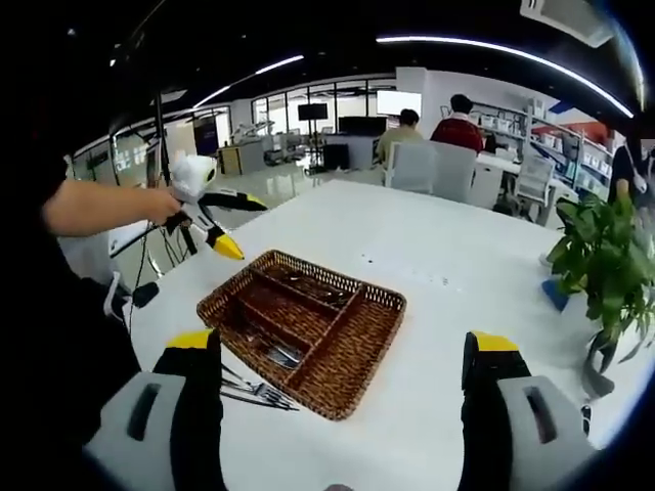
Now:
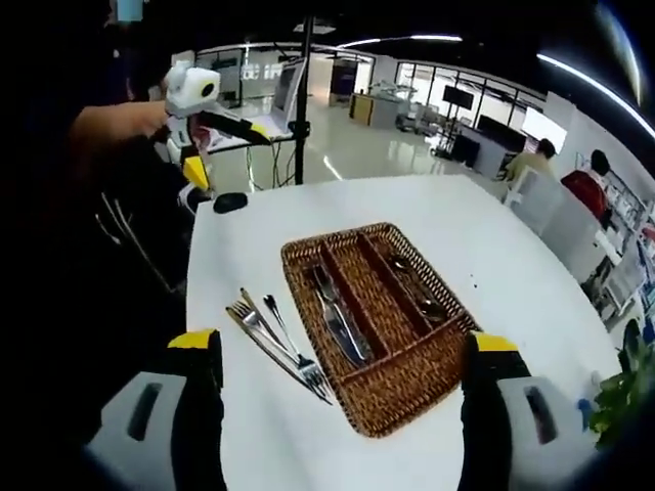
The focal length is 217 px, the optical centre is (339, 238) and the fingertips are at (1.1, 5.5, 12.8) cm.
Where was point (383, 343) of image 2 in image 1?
[306, 341]
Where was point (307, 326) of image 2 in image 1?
[244, 359]
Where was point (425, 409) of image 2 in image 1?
[371, 371]
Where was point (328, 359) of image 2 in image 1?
[272, 376]
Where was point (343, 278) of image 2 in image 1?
[253, 311]
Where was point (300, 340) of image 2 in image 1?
[245, 372]
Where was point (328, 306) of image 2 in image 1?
[252, 337]
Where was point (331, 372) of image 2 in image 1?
[279, 384]
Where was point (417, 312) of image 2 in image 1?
[322, 305]
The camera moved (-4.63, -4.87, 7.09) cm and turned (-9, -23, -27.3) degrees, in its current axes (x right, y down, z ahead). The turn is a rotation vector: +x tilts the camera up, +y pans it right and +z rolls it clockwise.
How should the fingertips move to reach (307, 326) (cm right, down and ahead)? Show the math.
Same point in image 1: (244, 359)
Lens distortion: too large to triangulate
Depth by eye ≈ 31.9 cm
Right of the camera ≈ -5.0 cm
Down from the camera ≈ 13.9 cm
Offset = (right, down, depth) − fingertips = (-5.0, 13.9, 31.9) − (1.1, 5.5, 12.8) = (-6.1, 8.4, 19.1) cm
If I closed now, would that point be between the fingertips? no
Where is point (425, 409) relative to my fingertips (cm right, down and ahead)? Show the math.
Same point in image 1: (371, 371)
Lens distortion: too large to triangulate
Depth by eye ≈ 20.2 cm
Right of the camera ≈ 11.3 cm
Down from the camera ≈ 22.7 cm
Offset = (right, down, depth) − fingertips = (11.3, 22.7, 20.2) − (1.1, 5.5, 12.8) = (10.2, 17.2, 7.4) cm
If I closed now, would that point be between the fingertips? no
